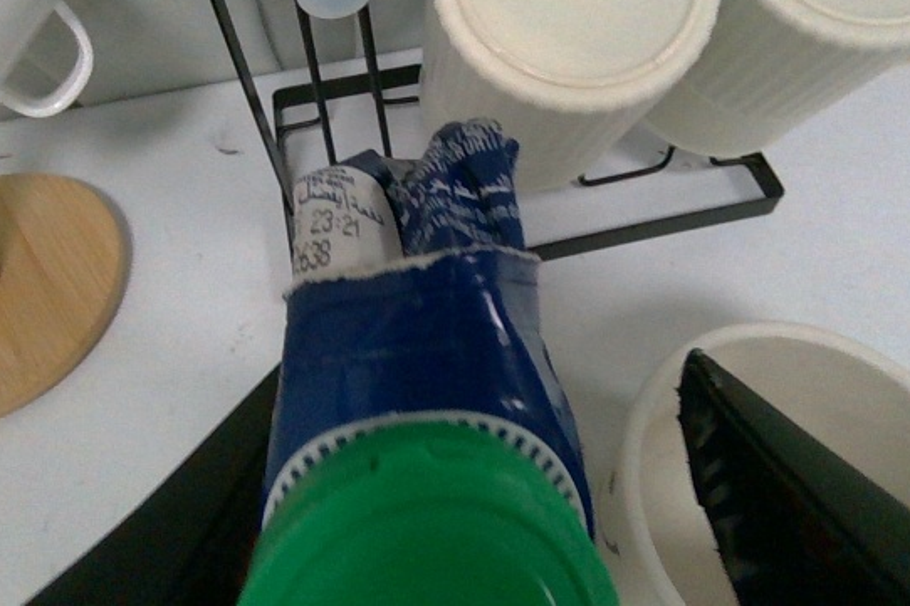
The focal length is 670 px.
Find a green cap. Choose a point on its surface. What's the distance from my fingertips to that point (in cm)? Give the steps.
Where the fingertips would meet: at (482, 354), depth ≈ 10.2 cm
Green cap: at (428, 514), depth ≈ 5.0 cm
Forward = object depth − fingertip depth = 5.0 − 10.2 = -5.2 cm
Right of the fingertips ≈ -0.8 cm
Down from the fingertips ≈ 0.1 cm
Straight-line distance = √(forward² + right² + down²) = √((-5.2)² + (-0.8)² + 0.1²) = 5.3 cm
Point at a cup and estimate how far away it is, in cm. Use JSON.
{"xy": [575, 0], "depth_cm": 16.6}
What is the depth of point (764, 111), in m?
0.218
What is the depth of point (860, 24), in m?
0.171
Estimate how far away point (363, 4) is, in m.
0.164
